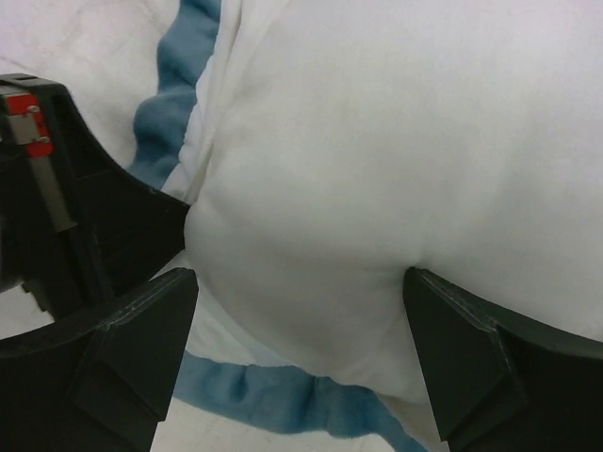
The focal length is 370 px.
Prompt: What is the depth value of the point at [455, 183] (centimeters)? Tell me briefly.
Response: Around 12.8 cm.

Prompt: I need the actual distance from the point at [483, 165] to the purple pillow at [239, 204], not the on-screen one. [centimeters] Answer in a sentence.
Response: I can't spot any purple pillow.

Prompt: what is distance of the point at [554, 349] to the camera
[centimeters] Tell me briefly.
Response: Roughly 6.5 cm from the viewpoint.

